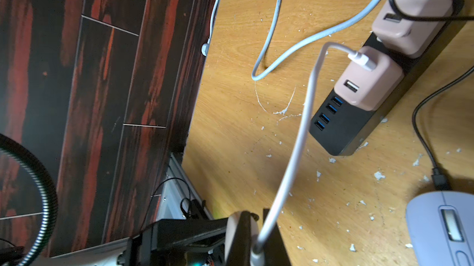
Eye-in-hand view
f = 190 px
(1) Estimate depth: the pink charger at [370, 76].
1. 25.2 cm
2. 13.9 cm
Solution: 2. 13.9 cm
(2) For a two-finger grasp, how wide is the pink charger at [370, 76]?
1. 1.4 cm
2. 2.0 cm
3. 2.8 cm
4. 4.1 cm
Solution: 4. 4.1 cm
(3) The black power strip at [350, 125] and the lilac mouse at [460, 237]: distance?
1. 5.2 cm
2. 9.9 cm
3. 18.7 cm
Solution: 2. 9.9 cm
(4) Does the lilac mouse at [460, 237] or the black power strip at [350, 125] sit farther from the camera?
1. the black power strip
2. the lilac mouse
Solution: 1. the black power strip
